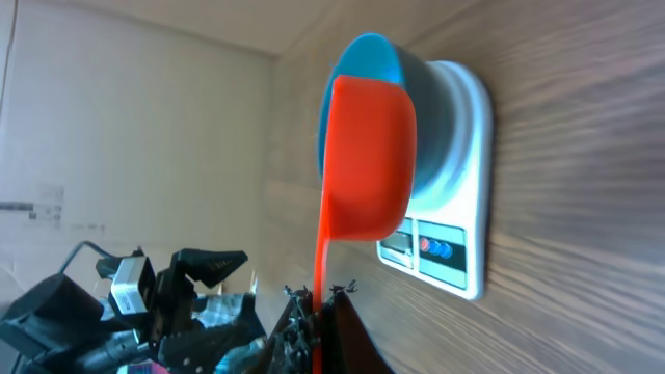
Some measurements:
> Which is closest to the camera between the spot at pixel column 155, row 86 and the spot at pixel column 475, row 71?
the spot at pixel column 475, row 71
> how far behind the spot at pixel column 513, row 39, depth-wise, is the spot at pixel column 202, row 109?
708 millimeters
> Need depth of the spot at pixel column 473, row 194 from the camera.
281 millimeters
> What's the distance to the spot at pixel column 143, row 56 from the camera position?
907 millimeters
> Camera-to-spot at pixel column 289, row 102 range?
882 millimeters
